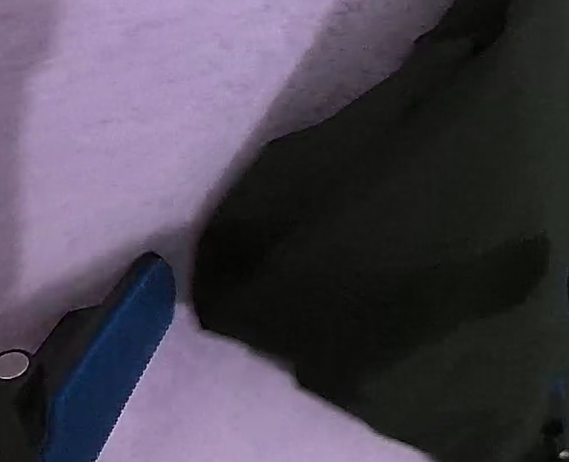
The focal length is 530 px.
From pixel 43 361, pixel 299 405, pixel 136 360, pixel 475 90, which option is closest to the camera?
pixel 43 361

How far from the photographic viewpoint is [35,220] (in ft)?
0.294

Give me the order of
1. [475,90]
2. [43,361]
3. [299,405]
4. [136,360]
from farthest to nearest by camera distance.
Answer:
1. [299,405]
2. [475,90]
3. [136,360]
4. [43,361]

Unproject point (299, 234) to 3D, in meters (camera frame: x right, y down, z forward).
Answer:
(0.003, 0.001, 0.125)

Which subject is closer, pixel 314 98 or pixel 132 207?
pixel 132 207

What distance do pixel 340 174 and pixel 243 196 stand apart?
0.98 inches

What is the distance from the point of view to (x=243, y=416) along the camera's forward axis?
14.4 centimetres

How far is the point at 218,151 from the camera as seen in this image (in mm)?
115

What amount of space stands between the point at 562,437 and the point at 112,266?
280mm

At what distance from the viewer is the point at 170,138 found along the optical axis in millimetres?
106

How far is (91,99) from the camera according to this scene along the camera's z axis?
0.090m

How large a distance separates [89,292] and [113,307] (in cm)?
1.2

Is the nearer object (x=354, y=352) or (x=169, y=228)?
(x=169, y=228)

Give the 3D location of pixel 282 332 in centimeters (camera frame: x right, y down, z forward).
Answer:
(-0.1, 2.6, 13.3)

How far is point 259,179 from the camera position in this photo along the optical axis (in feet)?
0.405

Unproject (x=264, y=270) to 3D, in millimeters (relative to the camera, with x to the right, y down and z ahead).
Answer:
(-5, 9, 124)

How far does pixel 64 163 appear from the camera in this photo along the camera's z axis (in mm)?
91

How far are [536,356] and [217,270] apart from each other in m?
0.110

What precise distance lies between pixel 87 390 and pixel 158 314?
3.1 cm

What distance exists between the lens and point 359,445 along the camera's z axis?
20.2 centimetres

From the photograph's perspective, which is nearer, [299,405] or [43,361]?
[43,361]

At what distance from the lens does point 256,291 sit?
0.409 ft

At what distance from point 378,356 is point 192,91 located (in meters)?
0.085
